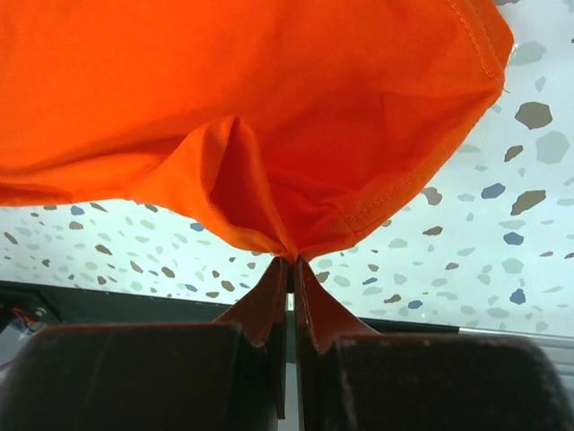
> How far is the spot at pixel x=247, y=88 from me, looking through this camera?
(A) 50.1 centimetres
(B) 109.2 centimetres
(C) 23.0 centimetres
C
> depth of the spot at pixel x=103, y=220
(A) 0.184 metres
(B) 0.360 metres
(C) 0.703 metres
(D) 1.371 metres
B
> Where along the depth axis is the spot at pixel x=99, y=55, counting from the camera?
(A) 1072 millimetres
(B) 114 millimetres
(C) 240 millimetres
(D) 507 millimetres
C
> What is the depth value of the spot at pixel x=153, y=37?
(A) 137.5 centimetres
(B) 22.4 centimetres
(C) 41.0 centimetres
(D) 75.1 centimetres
B
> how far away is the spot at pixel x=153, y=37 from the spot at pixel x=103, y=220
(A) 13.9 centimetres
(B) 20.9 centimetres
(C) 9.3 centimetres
B
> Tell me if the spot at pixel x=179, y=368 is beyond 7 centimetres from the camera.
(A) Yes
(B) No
B
